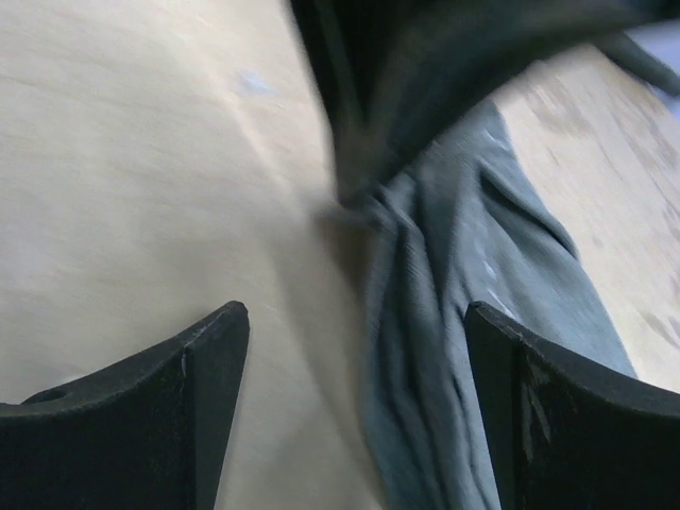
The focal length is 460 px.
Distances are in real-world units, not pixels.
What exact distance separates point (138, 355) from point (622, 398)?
9.2 centimetres

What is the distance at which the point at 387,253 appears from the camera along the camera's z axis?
0.585 ft

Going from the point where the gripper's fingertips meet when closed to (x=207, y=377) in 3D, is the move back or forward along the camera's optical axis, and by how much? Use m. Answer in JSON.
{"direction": "back", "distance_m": 0.038}

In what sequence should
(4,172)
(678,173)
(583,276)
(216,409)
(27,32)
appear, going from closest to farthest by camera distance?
1. (216,409)
2. (4,172)
3. (27,32)
4. (583,276)
5. (678,173)

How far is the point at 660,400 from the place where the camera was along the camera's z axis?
6.9 centimetres

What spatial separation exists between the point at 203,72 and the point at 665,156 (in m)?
0.438

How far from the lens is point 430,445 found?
0.525 ft

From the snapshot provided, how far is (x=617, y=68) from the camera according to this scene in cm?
49.2

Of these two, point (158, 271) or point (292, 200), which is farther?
point (292, 200)

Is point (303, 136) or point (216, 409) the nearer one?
point (216, 409)

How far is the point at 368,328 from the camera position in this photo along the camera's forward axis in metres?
0.175

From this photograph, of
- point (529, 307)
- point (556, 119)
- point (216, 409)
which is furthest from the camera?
point (556, 119)

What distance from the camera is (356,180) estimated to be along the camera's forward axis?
155 mm

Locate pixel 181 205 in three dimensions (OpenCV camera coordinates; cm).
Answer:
(-5.7, -1.8, 16.9)

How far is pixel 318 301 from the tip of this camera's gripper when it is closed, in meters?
0.029

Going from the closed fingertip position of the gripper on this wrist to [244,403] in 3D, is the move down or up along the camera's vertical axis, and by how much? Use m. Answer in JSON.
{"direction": "down", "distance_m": 0.029}

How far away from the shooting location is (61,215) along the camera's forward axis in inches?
5.86

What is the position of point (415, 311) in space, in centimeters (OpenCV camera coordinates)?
(2.8, 2.1, 16.9)

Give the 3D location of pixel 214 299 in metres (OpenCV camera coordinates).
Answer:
(-0.042, 0.015, 0.158)

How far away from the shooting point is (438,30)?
0.090m

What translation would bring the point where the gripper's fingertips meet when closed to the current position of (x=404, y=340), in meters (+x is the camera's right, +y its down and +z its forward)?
(0.019, 0.014, 0.022)

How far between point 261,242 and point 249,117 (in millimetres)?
64

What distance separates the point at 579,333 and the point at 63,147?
0.229 metres

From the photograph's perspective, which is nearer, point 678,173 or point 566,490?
point 566,490

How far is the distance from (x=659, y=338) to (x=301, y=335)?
236mm

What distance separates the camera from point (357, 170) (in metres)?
0.150

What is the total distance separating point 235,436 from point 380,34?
121 millimetres
